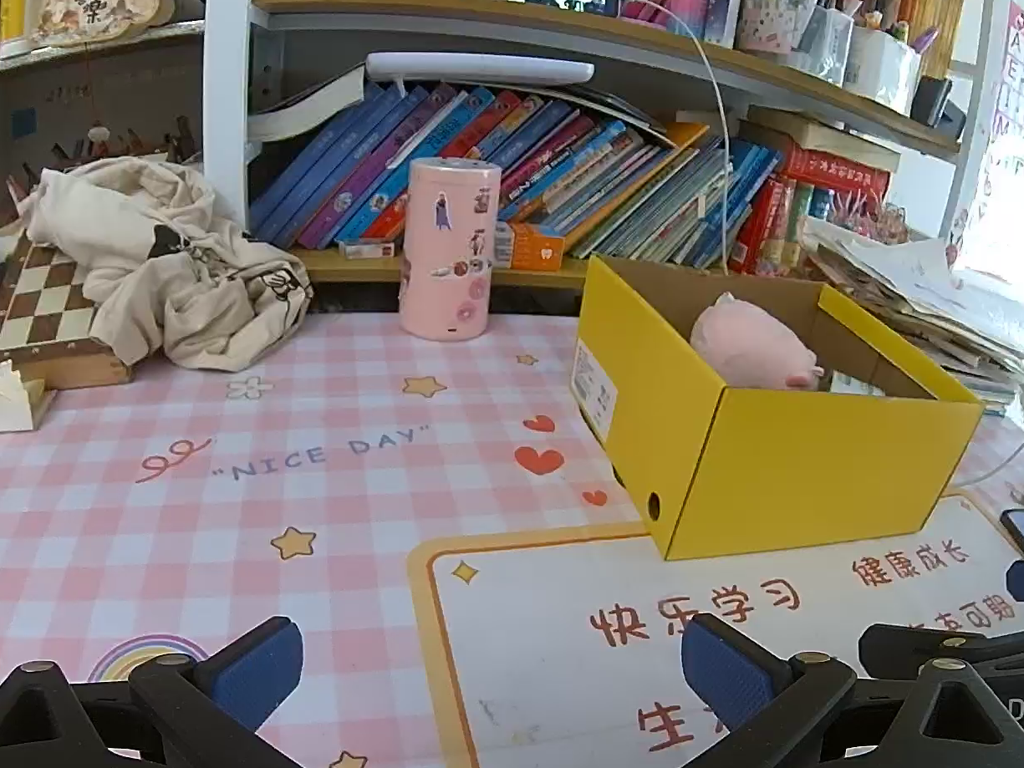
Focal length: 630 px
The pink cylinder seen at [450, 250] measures 82 mm across.
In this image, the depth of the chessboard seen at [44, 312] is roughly 420 mm.
